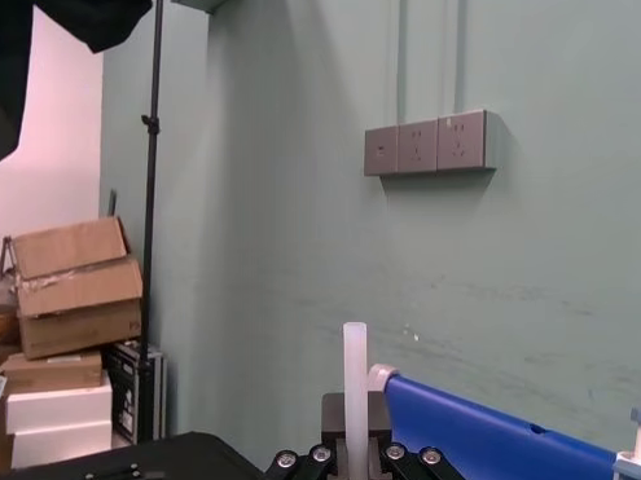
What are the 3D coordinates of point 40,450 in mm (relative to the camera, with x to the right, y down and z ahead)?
(-870, 657, 1594)

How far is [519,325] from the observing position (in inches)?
29.24

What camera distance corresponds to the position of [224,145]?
145.5 cm

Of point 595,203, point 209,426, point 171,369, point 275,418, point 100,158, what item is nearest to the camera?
point 595,203

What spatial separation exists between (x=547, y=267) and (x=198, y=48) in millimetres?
1300

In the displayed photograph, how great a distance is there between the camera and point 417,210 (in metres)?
0.896

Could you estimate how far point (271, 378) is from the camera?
126.7 cm

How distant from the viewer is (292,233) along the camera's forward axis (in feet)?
3.928

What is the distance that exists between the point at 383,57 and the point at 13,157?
2.030 m

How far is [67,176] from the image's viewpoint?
2.434 m

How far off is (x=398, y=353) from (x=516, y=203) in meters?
0.352

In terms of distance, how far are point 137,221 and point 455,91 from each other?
158.4cm

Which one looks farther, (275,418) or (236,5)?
(236,5)

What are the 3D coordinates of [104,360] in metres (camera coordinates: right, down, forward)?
(-0.791, 0.440, 1.872)

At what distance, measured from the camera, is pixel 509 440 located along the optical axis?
340mm

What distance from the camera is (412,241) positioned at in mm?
905

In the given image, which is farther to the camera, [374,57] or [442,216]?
[374,57]
